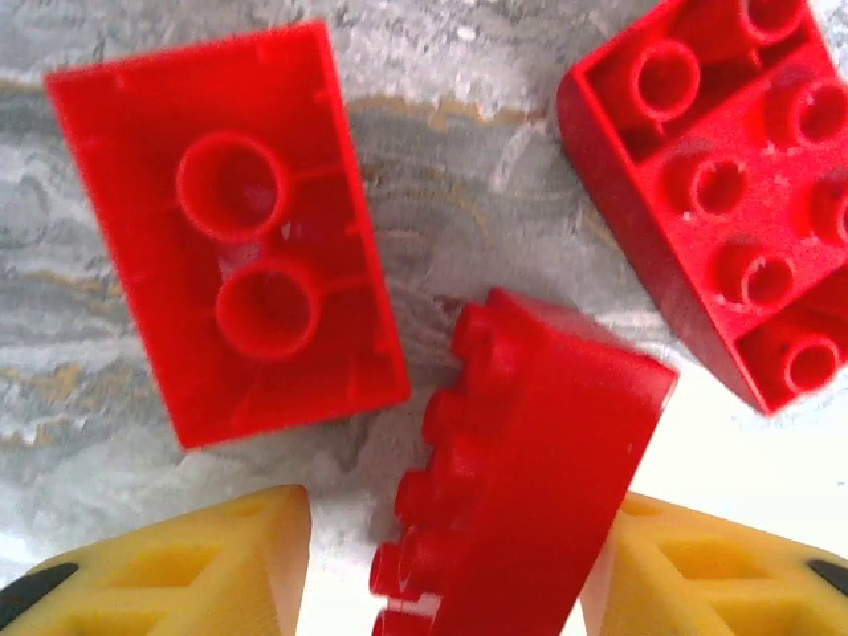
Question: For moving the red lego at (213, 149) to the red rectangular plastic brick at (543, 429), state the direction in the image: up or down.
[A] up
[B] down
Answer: B

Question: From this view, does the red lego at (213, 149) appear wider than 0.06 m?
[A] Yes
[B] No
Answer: B

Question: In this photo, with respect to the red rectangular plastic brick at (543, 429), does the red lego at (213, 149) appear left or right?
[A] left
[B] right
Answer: A

